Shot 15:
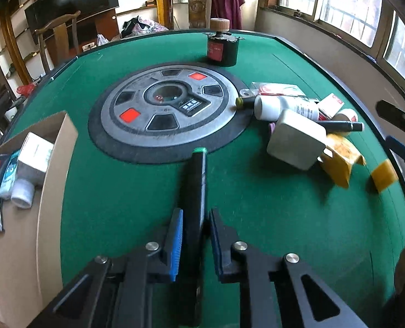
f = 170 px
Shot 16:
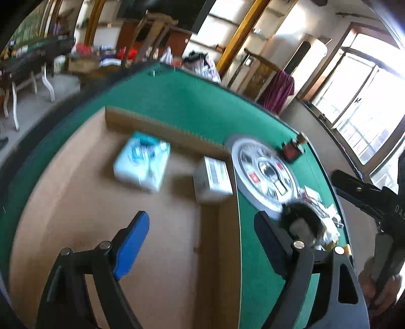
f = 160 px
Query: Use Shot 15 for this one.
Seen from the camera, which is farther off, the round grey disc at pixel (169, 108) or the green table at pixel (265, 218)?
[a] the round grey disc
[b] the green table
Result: a
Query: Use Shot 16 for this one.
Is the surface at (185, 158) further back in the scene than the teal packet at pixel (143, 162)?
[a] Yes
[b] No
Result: a
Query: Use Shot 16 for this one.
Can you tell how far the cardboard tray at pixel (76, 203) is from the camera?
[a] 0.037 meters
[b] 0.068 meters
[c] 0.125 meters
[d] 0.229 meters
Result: c
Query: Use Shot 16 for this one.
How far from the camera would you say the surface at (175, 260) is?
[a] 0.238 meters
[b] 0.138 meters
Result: b
